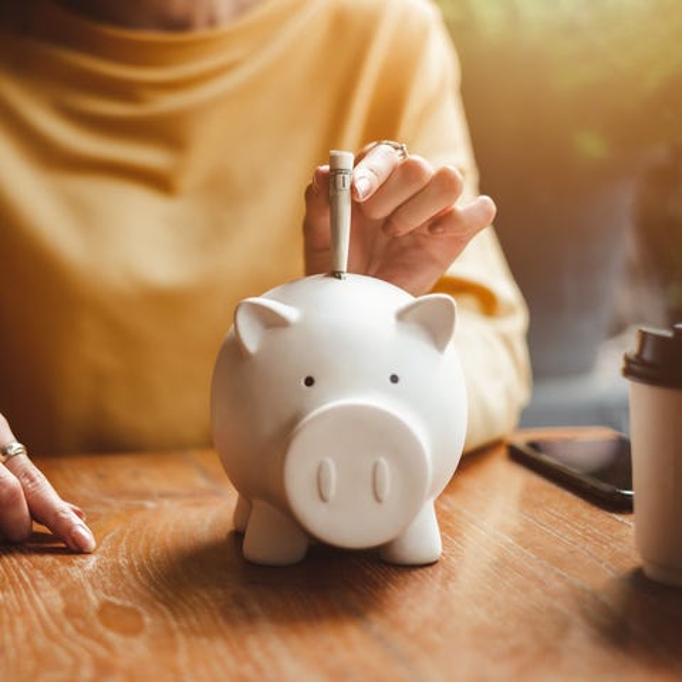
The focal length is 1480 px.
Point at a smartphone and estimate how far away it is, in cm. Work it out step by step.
Location: (581, 463)
Endpoints: (509, 442), (631, 479)
Apparent size = √((631 − 509)² + (479 − 442)²) = 127 px
Physical size ≈ 8.5 cm
Depth = focal length × physical size / apparent size = 1480 × 8.5 / 127 = 99.1 cm
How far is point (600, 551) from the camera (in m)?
0.798
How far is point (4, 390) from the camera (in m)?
1.237
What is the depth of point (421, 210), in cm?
88.8
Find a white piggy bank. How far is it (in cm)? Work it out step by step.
Location: (340, 417)
Endpoints: (334, 544), (348, 274)
Apparent size = √((348 − 334)² + (544 − 274)²) = 270 px
Physical size ≈ 13.6 cm
Depth = focal length × physical size / apparent size = 1480 × 13.6 / 270 = 74.5 cm
